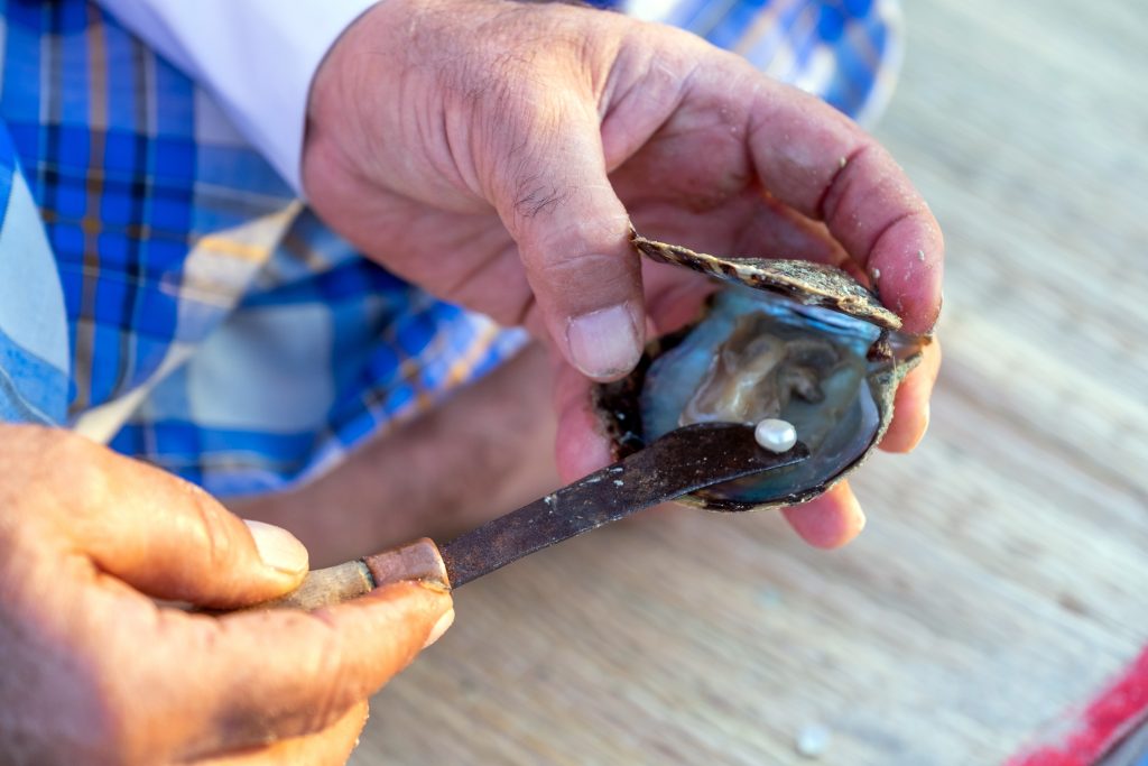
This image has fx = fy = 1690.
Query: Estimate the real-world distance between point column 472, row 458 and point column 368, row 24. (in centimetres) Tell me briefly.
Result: 13.9 cm or so.
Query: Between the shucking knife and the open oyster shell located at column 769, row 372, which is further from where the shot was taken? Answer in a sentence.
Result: It's the open oyster shell.
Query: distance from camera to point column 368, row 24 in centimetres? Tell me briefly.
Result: About 44.3 cm from the camera.
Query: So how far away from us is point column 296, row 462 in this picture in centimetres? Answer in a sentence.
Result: It's 49.8 cm away.
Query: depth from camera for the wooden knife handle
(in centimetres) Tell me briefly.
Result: Somewhere near 33.6 cm.
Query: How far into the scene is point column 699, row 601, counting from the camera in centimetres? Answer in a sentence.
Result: I'd say 49.3 cm.
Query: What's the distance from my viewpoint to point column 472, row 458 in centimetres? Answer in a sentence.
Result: Point column 472, row 458 sits about 51.4 cm away.
